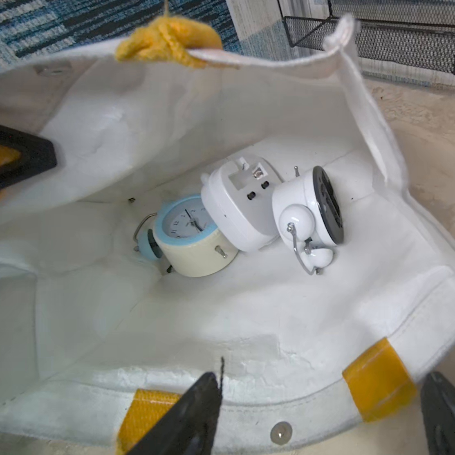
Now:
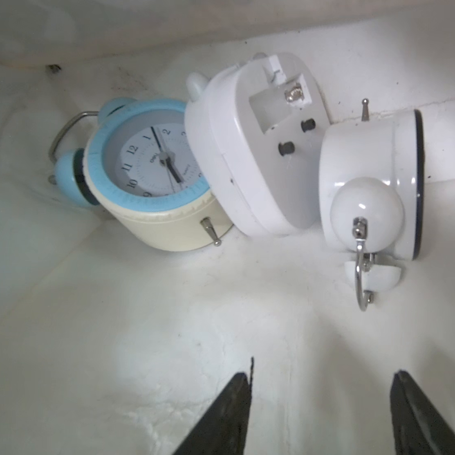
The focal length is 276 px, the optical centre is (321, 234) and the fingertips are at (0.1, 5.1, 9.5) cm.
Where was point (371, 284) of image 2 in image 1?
[315, 261]
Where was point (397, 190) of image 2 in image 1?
[308, 207]
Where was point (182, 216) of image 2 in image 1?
[205, 246]
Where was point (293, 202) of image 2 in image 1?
[262, 224]
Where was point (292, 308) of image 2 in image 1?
[276, 289]
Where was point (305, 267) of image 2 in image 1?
[280, 265]
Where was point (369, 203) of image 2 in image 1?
[295, 215]
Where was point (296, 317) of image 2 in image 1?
[280, 293]
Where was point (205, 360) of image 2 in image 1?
[231, 324]
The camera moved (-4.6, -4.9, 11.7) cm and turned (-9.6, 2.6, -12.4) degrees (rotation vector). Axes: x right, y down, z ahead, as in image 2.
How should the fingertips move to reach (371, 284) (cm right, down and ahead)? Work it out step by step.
In image 1: (315, 261)
Lens distortion: small
Corrected for the turn = (315, 261) rotated by (9.6, -2.6, 12.4) degrees = (302, 212)
Shift in y = 212 - 284 = -72 px
Pixels from centre = 212 - 234 = -22 px
Depth = (focal length × move down - pixels from centre × move ahead) / shift = (276 × (-4.9) - (-22) × 11.7) / (-72) = (-1352.4 - (-257.4)) / (-72) = -1095 / (-72) = 15.2 cm
Right of the camera ≈ 2.8 cm
Down from the camera ≈ 2.5 cm
Offset = (right, down, depth) - fingertips = (2.8, 2.5, 15.2) - (0.1, 5.1, 9.5) = (2.7, -2.6, 5.7) cm
Between the fingers? no
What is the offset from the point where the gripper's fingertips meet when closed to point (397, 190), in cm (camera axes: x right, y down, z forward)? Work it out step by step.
In image 1: (308, 207)
Lens distortion: small
Corrected for the turn = (308, 207) rotated by (9.6, -2.6, 12.4) degrees = (306, 156)
Shift in x = 306 - 397 = -91 px
Pixels from centre = 306 - 321 = -15 px
Depth = (focal length × move right - pixels from centre × move ahead) / shift = (276 × (-4.6) - (-15) × 11.7) / (-91) = (-1269.6 - (-175.5)) / (-91) = -1094.1 / (-91) = 12.0 cm
Right of the camera = (x - centre x) × depth / focal length = (397 - 321) × 12.0 / 276 = 3.3 cm
Down from the camera = (y - centre y) × depth / focal length = (190 - 234) × 12.0 / 276 = -1.9 cm
Offset = (right, down, depth) - fingertips = (3.3, -1.9, 12.0) - (0.1, 5.1, 9.5) = (3.2, -7.0, 2.5) cm
Between the fingers? no
